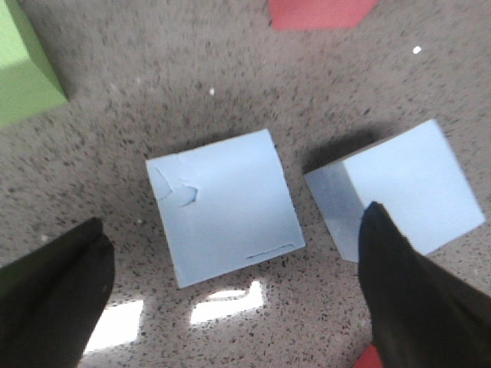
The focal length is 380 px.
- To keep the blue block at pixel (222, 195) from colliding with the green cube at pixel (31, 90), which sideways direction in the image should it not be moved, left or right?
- left
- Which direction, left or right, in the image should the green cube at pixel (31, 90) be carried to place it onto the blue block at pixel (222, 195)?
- right
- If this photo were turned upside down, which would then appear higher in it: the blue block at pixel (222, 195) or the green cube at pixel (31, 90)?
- the blue block
